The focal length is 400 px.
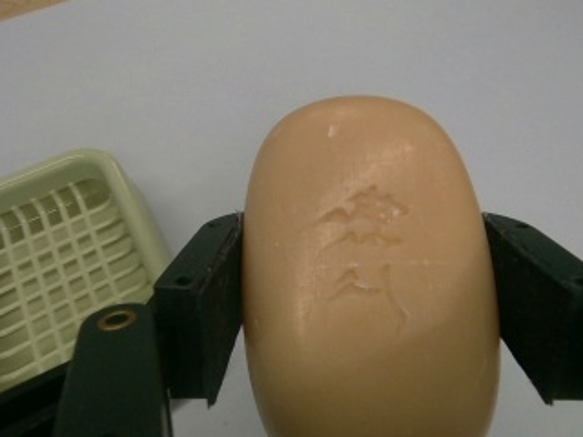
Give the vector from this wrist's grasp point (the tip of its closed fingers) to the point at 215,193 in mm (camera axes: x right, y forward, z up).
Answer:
(-59, 108, 21)

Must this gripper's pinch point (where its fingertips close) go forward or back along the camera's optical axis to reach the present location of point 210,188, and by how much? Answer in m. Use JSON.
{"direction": "forward", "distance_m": 0.109}

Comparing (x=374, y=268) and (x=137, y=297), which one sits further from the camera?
(x=137, y=297)

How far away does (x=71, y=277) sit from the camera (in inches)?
7.11

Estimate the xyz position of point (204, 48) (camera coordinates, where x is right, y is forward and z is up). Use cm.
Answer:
(-6.0, 28.2, 12.0)

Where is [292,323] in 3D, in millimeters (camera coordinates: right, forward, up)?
(0, 74, -20)

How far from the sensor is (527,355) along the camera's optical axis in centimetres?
7.4

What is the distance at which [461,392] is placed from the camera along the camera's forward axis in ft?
0.232

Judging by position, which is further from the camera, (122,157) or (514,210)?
(122,157)

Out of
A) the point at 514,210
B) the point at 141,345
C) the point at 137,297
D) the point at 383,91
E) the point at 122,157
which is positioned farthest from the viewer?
the point at 383,91

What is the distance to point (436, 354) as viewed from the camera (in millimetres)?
70

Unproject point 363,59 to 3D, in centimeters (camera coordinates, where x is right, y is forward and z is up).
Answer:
(5.0, 27.2, 11.1)

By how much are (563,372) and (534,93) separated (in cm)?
24.5

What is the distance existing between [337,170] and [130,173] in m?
0.179

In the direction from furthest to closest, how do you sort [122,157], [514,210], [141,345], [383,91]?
[383,91] → [122,157] → [514,210] → [141,345]

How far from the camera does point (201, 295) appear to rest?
2.67 inches

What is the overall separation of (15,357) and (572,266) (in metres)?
0.192

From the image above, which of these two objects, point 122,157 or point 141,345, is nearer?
point 141,345

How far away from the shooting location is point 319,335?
0.235 feet

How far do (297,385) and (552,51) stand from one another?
1.030 ft

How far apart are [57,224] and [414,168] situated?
0.584ft

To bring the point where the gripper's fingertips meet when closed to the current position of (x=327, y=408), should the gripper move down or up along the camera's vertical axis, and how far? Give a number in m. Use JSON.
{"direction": "down", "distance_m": 0.026}

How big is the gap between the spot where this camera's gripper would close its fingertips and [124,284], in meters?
0.113

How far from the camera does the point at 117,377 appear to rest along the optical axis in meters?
0.055

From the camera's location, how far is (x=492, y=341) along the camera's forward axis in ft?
0.251

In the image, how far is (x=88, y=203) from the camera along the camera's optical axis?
200mm

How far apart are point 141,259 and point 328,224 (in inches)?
4.58
